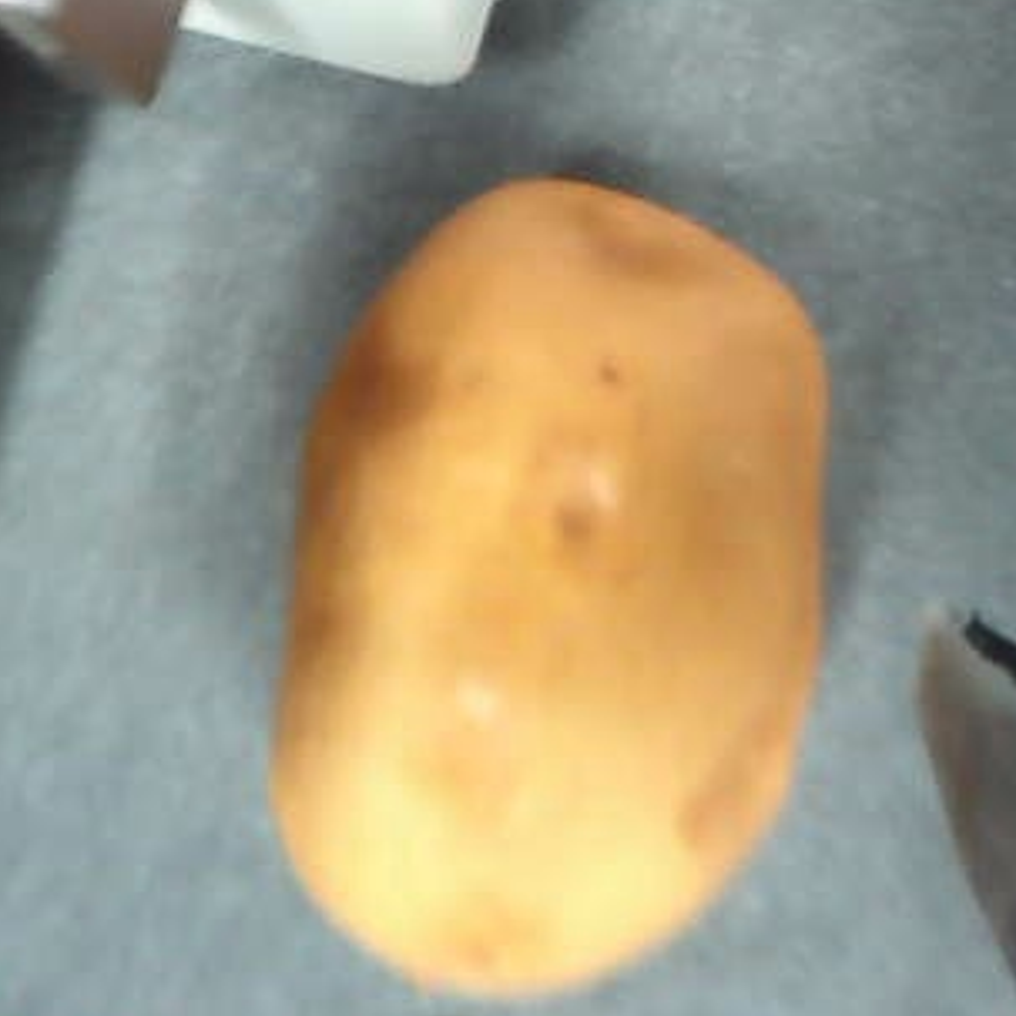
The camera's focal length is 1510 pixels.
Question: How long is the potato at (558, 568) physically? Use inches. A rough figure will do. Tell me briefly.
Answer: Tip to tip, the potato at (558, 568) measures about 4 inches.

Question: How far does the potato at (558, 568) lie from the point of view of this shot? Use inches. A rough figure will do. Answer in a sentence.
Answer: The distance from the camera to the potato at (558, 568) comes out to 6 inches.

